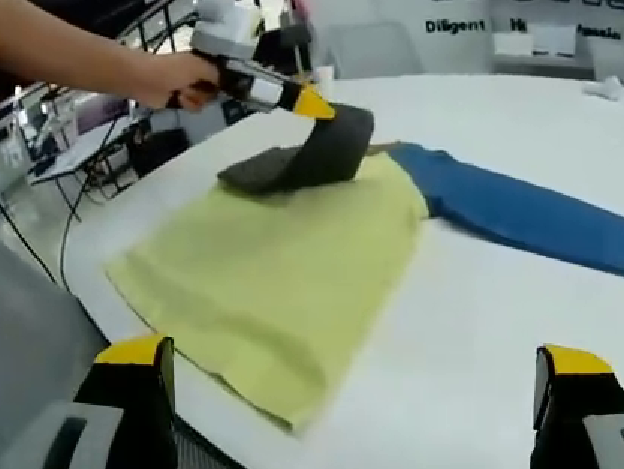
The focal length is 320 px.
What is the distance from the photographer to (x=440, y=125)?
53.7 cm

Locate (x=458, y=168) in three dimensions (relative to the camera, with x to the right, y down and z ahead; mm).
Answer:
(191, -84, 376)

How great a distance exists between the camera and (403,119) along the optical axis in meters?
0.603

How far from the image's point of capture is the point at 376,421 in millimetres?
166

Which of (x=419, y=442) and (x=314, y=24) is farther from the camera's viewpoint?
(x=314, y=24)

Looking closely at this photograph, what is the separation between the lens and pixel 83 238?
0.499m

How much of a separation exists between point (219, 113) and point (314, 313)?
227.7 centimetres

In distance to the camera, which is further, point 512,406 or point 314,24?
point 314,24

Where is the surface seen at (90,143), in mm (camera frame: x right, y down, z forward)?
(-611, -223, 680)

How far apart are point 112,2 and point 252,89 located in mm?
657

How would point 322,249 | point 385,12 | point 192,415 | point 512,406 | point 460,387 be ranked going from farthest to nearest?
point 385,12 > point 322,249 > point 192,415 > point 460,387 > point 512,406

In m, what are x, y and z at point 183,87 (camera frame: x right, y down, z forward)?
(-0.145, -0.154, 0.299)

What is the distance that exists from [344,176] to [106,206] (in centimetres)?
56.1

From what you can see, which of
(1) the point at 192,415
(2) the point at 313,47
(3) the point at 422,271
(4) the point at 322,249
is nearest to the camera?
(1) the point at 192,415

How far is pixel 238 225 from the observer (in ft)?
1.279

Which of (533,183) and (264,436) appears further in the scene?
(533,183)

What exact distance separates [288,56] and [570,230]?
114.26 inches

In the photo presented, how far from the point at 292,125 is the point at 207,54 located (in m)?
0.478

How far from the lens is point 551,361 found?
0.250ft

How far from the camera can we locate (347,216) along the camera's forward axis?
1.140ft

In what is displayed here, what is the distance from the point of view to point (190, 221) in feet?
1.411

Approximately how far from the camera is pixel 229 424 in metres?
0.183

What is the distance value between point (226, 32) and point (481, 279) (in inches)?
13.12
